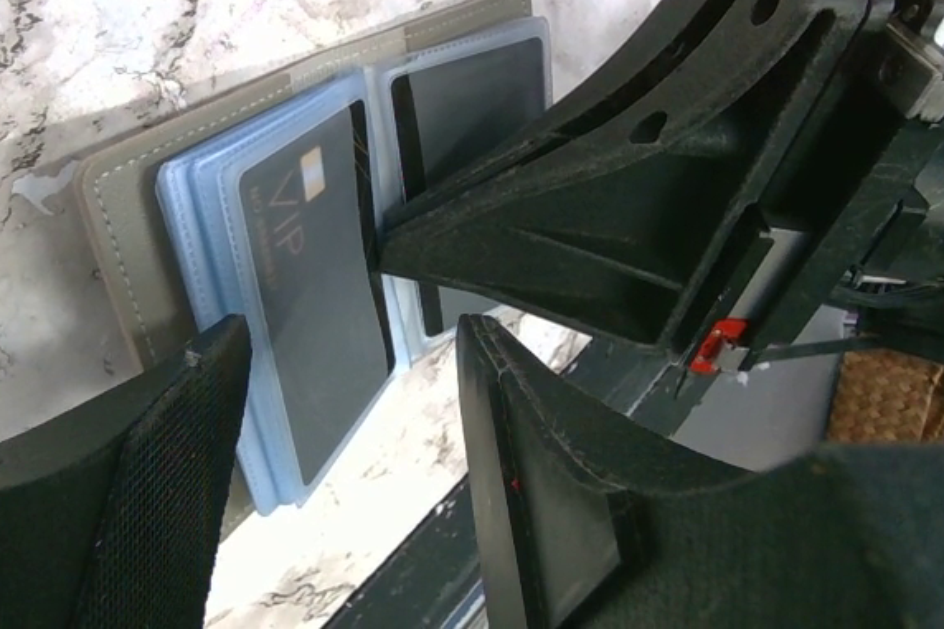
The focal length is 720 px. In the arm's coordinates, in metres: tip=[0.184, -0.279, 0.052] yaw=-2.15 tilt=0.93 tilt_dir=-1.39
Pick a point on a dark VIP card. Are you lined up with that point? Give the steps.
Dark VIP card: pixel (317, 250)
Spot straight below the gripper: (280, 299)
Offset right in the picture ≈ 0.014 m
Offset up in the picture ≈ 0.008 m
Picture right, in the arm's axes = (cos(yaw), sin(yaw)) = (cos(-2.15), sin(-2.15)) = (-0.547, -0.837)
Picture up, in the arm's axes = (-sin(yaw), cos(yaw)) = (0.837, -0.547)
Move = offset right * picture right + offset up * picture up = 0.014 * (-0.547, -0.837) + 0.008 * (0.837, -0.547) = (-0.001, -0.016) m
New position = tip + move = (0.184, -0.279) + (-0.001, -0.016) = (0.183, -0.295) m
Distance to move = sqrt((-0.001)^2 + (-0.016)^2) = 0.016 m
Lined up (within 0.02 m)? 0.016 < 0.02, so yes
